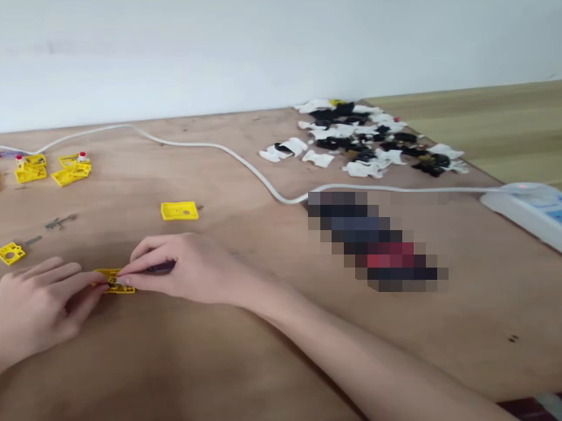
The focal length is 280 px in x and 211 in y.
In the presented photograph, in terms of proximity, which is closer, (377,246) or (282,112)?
(377,246)

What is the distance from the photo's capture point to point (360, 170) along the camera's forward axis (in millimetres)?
561

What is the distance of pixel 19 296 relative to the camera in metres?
0.176

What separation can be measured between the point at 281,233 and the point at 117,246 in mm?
221

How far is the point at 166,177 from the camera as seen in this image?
16.62 inches

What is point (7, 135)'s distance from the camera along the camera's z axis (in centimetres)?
35.8

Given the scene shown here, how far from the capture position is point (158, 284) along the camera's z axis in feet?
0.827

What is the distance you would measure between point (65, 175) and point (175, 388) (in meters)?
0.374

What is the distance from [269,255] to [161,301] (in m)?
0.159

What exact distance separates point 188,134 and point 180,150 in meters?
0.062

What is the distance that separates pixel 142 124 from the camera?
0.499 m

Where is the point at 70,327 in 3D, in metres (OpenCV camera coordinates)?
(-0.173, 0.147, 0.204)

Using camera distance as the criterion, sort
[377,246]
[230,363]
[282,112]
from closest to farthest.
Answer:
1. [230,363]
2. [377,246]
3. [282,112]

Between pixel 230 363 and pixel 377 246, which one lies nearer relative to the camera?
pixel 230 363

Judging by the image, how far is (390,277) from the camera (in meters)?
0.412

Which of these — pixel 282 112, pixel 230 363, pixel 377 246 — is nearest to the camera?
pixel 230 363

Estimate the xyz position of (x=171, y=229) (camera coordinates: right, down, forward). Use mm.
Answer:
(-130, 36, 360)

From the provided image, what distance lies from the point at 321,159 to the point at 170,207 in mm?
291

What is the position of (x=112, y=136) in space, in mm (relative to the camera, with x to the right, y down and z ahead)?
(-279, -187, 446)

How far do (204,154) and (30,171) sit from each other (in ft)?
0.977

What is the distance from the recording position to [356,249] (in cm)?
41.7

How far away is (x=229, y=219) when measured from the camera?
1.331 feet
